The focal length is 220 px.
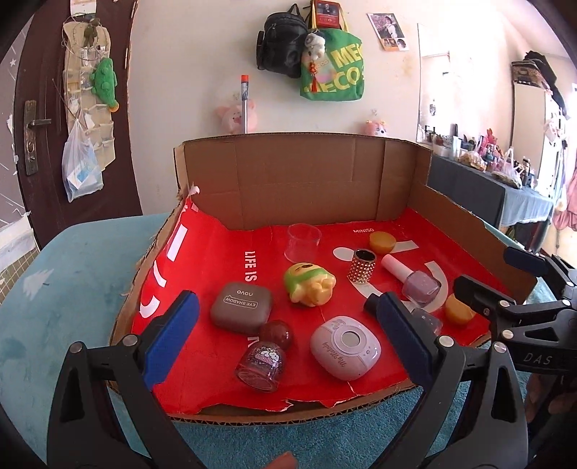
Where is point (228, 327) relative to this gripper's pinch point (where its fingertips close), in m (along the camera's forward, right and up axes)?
(0.034, -0.047, -0.044)

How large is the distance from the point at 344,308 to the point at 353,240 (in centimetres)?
13.1

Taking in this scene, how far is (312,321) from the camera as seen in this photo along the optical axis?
180 mm

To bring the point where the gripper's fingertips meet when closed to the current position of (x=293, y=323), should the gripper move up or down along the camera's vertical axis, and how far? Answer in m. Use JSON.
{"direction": "down", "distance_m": 0.045}

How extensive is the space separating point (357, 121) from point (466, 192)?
719 mm

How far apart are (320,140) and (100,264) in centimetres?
35.8

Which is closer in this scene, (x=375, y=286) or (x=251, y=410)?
(x=251, y=410)

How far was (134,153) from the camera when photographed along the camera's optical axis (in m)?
1.033

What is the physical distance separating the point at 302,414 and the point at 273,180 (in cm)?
26.4

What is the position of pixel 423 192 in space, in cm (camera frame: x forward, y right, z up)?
(30.1, 21.8, 5.9)

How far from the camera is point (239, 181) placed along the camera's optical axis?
0.939 ft

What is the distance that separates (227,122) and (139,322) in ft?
3.422

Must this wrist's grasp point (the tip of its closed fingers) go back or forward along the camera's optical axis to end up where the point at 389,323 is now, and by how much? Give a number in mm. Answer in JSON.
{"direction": "back", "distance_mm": 41}

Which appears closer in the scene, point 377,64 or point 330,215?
point 330,215

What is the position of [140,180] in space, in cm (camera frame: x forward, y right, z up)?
(112.2, -89.0, 30.0)

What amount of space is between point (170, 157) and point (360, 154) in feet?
3.737

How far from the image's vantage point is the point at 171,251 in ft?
0.660

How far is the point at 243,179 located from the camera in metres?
0.286

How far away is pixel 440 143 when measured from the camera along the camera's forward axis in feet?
3.671

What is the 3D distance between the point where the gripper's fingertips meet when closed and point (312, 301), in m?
0.058

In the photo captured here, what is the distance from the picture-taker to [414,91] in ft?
3.293

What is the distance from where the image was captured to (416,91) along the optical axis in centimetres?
100.2

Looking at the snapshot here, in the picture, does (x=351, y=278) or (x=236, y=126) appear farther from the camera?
(x=236, y=126)

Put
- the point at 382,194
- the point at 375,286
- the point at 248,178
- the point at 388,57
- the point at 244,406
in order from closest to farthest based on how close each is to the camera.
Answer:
the point at 244,406 → the point at 375,286 → the point at 248,178 → the point at 382,194 → the point at 388,57

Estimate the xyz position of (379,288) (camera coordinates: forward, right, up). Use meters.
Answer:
(0.215, 0.098, -0.061)

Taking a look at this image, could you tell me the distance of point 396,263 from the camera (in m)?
0.227

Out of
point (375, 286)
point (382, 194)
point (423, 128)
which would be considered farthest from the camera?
point (423, 128)
